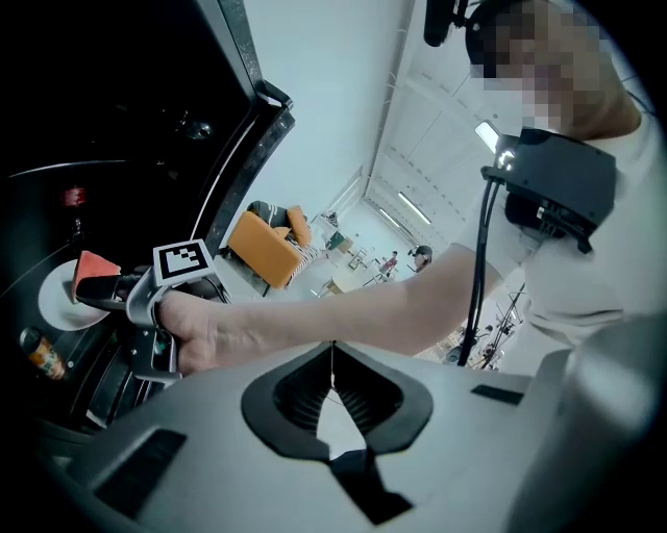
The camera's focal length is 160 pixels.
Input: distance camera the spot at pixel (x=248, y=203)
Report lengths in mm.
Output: Looks like 1204 mm.
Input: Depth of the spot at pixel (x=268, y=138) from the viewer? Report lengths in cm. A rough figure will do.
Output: That's 19 cm.
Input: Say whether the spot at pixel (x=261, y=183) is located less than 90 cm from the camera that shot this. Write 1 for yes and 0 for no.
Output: 0
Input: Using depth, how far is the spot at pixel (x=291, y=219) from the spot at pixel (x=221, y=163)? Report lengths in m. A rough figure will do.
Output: Estimated: 1.70 m.
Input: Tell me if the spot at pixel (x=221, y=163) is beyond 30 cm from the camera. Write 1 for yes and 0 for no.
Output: 0
